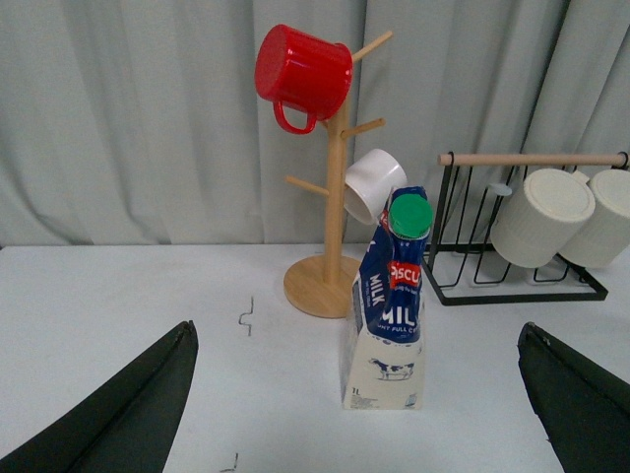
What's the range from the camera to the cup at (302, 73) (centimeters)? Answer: Approximately 33.4 centimeters
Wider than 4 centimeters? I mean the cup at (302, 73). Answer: Yes
